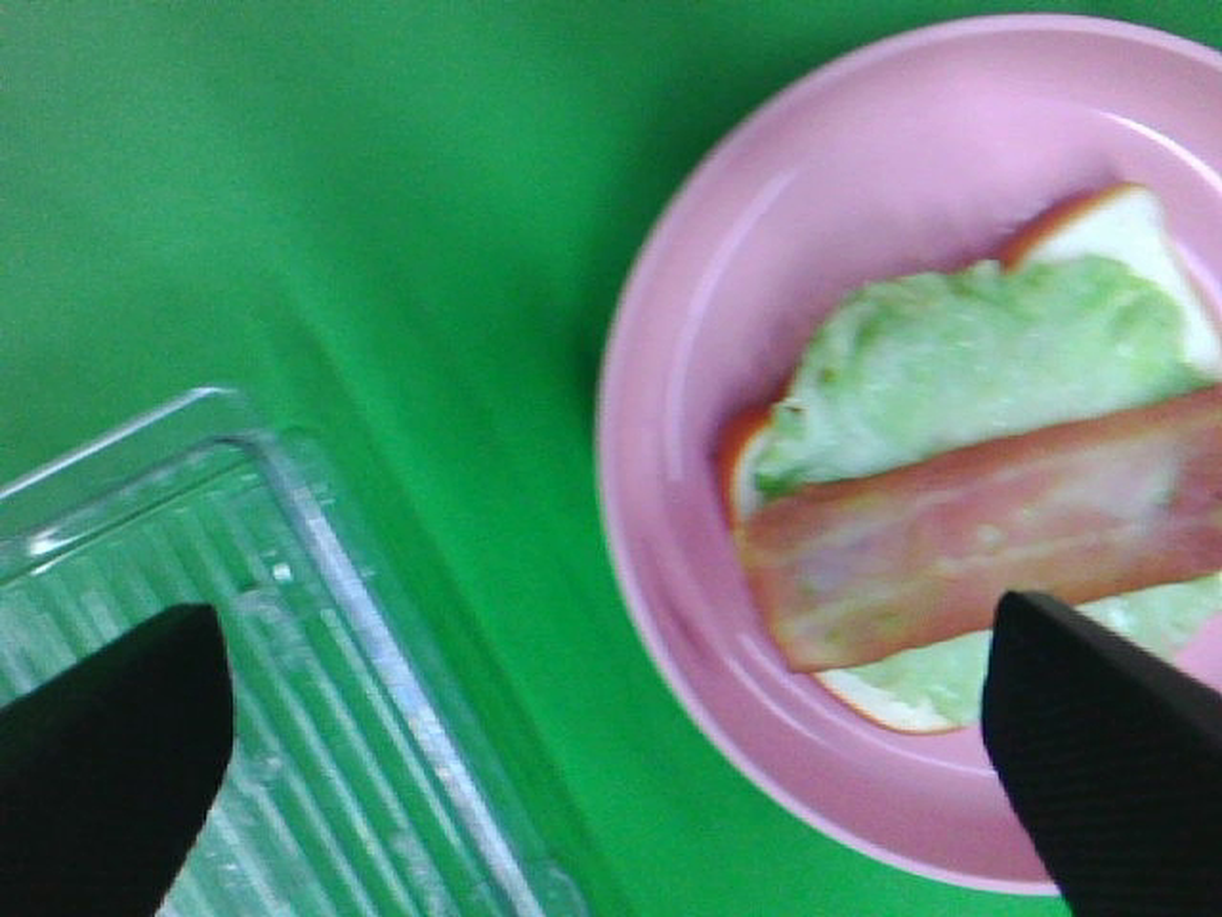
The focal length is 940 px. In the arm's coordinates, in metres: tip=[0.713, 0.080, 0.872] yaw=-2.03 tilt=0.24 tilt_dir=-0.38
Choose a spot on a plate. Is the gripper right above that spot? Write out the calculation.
Plate: at (919, 148)
Where the gripper would land: (607, 494)
Gap right in the picture ≈ 0.076 m
Gap up in the picture ≈ 0.085 m
Picture right, in the arm's axes = (cos(yaw), sin(yaw)) = (cos(-2.03), sin(-2.03)) = (-0.443, -0.896)
Picture up, in the arm's axes = (-sin(yaw), cos(yaw)) = (0.896, -0.443)
Move = gap right * picture right + gap up * picture up = 0.076 * (-0.443, -0.896) + 0.085 * (0.896, -0.443) = (0.042, -0.106) m
Goal = tip + move = (0.713, 0.080) + (0.042, -0.106) = (0.755, -0.026) m
Length of the move = sqrt(0.042^2 + (-0.106)^2) = 0.114 m
Lined up (within 0.02 m)? 0.114 >= 0.02, so no
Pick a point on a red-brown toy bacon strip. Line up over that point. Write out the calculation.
Red-brown toy bacon strip: at (881, 564)
Where the gripper would land: (607, 494)
Gap right in the picture ≈ 0.066 m
Gap up in the picture ≈ -0.016 m
Picture right, in the arm's axes = (cos(yaw), sin(yaw)) = (cos(-2.03), sin(-2.03)) = (-0.443, -0.896)
Picture up, in the arm's axes = (-sin(yaw), cos(yaw)) = (0.896, -0.443)
Move = gap right * picture right + gap up * picture up = 0.066 * (-0.443, -0.896) + (-0.016) * (0.896, -0.443) = (-0.044, -0.052) m
Goal = tip + move = (0.713, 0.080) + (-0.044, -0.052) = (0.669, 0.028) m
Length of the move = sqrt((-0.044)^2 + (-0.052)^2) = 0.068 m
Lined up before moving (within 0.02 m)? 0.068 >= 0.02, so no
